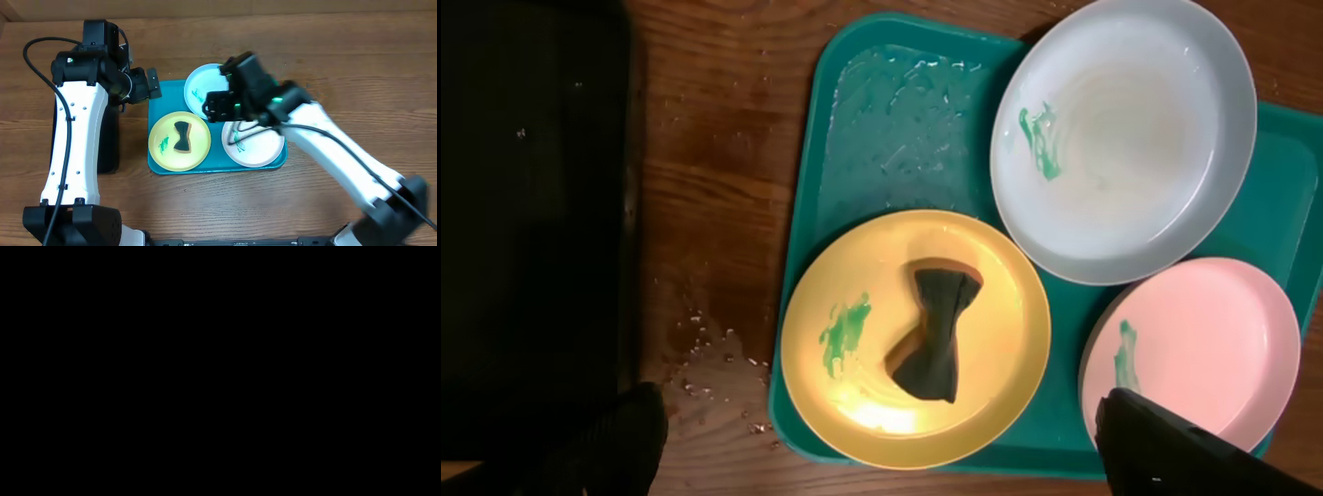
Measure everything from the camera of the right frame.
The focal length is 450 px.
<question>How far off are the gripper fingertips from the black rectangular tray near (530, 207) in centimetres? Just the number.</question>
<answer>28.3</answer>
